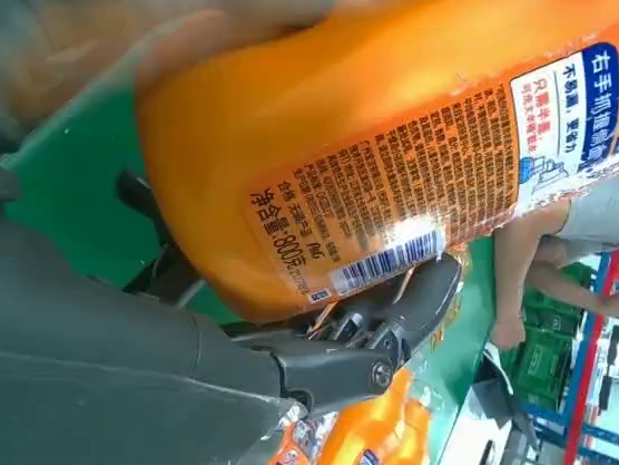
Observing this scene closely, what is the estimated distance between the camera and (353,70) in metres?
0.130

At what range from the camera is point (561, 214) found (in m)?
0.776

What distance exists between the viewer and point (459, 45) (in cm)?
12.9

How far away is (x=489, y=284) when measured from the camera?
0.858m

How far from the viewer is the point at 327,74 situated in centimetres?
13.0

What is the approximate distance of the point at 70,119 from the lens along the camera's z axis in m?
0.236

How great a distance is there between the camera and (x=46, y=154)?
0.755ft

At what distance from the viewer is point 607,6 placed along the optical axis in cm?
12.8

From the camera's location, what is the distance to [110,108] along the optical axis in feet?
0.823
